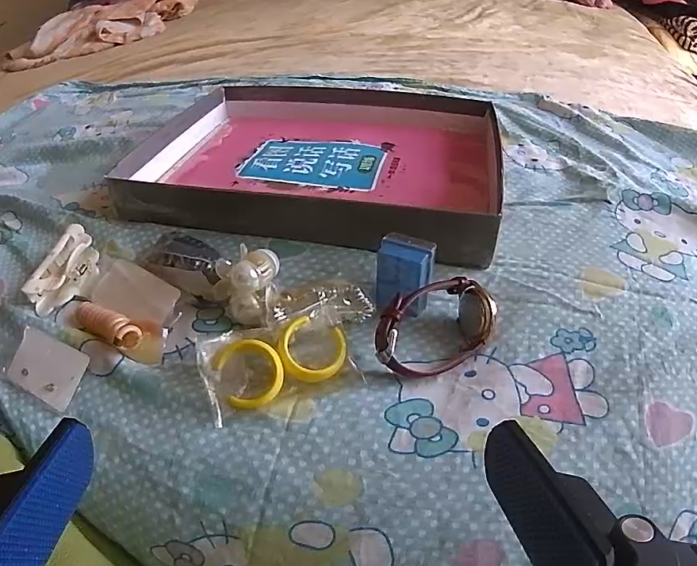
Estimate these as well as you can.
How distant is the surface at (221, 178) from the surface at (553, 391)?
Answer: 12.4 in
How distant is the surface at (271, 437) from the surface at (35, 77)?
Answer: 41.0 in
How distant is the surface at (527, 147) from the surface at (120, 376)?
Answer: 16.6 in
How far from the camera would you say the surface at (221, 178) is?
Answer: 16.2 in
For the surface at (527, 147) and the surface at (553, 391), whose distance to the camera is larger?
Answer: The surface at (527, 147)
How far is the surface at (271, 437) from where the picture was taken?
Answer: 9.5 in
Which one is less deep in the scene, the surface at (526, 38) or the surface at (120, 376)?
Answer: The surface at (120, 376)
Tell me the distance from the viewpoint to the surface at (35, 77).
Answer: 33.5 in
